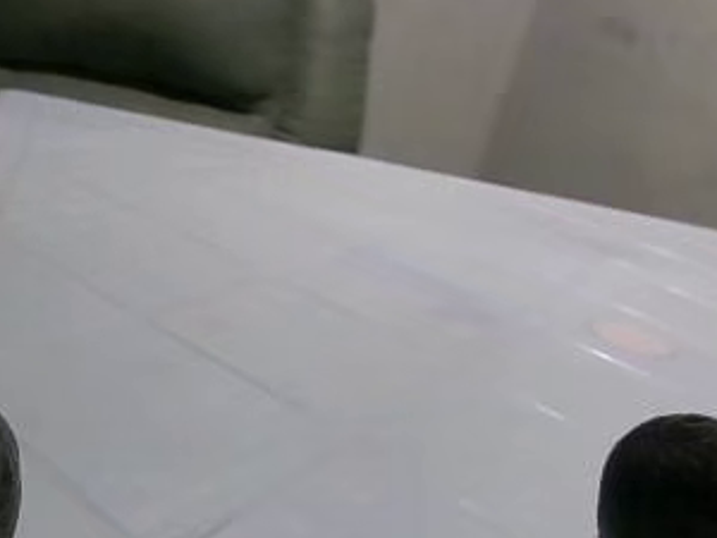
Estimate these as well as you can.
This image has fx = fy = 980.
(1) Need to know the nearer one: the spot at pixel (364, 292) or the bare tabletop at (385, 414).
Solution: Should be the bare tabletop at (385, 414).
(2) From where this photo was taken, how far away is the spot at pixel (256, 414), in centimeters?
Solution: That's 34.0 cm.
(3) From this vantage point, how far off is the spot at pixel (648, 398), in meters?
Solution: 0.474 m, roughly.
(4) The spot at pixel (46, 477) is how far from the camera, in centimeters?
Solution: About 26.2 cm from the camera.
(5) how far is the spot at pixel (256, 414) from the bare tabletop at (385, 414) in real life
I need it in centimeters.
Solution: About 5.6 cm.
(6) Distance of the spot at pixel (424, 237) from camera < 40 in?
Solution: Yes
